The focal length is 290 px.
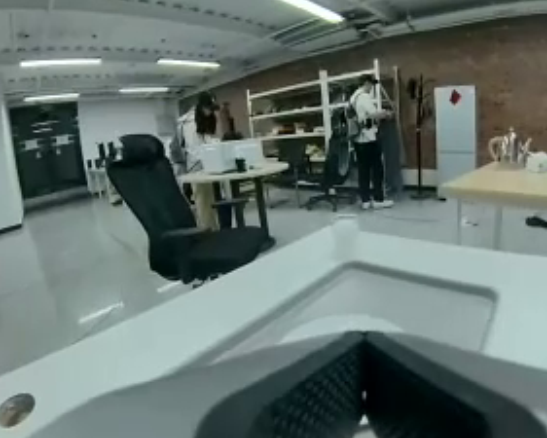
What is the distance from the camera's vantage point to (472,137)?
2.678 meters

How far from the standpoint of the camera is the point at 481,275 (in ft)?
1.215

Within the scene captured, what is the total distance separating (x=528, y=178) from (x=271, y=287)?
3.953 feet

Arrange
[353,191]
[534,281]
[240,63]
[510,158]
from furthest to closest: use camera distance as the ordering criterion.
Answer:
1. [240,63]
2. [353,191]
3. [510,158]
4. [534,281]

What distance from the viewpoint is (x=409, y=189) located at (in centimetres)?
392.9

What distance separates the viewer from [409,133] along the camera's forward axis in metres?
3.700

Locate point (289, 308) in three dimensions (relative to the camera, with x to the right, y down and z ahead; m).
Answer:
(0.017, 0.113, 0.372)

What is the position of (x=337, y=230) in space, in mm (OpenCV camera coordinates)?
(114, 22, 524)

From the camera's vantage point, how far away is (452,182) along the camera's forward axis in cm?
105.3

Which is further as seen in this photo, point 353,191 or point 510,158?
point 353,191

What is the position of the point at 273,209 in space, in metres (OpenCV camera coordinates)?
(-0.004, -0.127, 3.949)

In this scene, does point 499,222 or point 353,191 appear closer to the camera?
point 499,222

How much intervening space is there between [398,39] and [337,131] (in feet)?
5.412

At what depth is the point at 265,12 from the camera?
11.675 feet

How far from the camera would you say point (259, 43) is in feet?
15.600

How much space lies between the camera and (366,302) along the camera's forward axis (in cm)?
35.6

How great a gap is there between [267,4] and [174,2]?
116.0 centimetres

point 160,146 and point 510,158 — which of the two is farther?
point 160,146

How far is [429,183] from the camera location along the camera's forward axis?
3.624m

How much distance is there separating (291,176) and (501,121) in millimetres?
2788

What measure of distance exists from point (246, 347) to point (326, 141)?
4095mm

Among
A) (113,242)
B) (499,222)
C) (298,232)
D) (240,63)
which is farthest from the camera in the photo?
(240,63)

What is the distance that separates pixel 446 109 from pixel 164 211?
304.4 cm
